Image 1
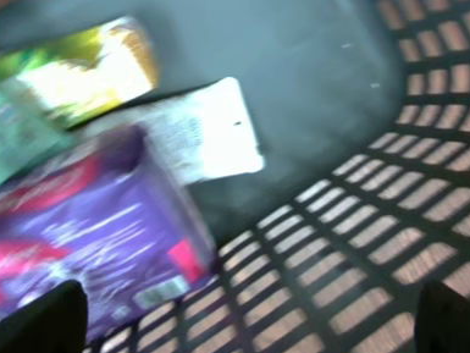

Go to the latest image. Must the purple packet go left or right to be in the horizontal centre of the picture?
right
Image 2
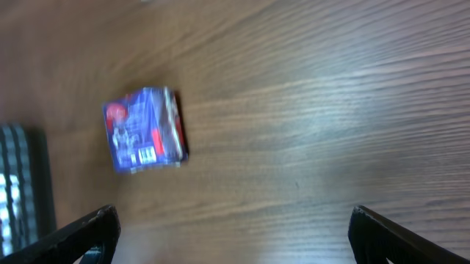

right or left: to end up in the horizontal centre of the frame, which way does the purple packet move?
right
